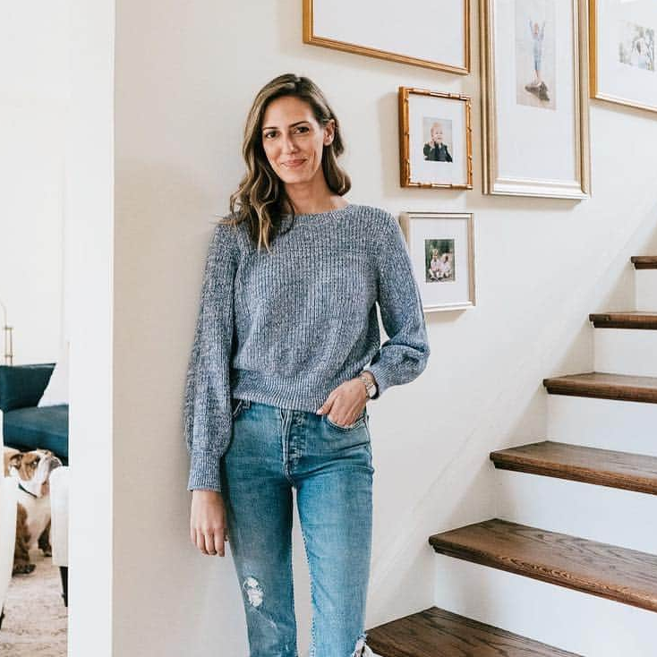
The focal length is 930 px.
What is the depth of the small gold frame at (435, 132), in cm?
234.8
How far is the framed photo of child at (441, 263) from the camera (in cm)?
244.9
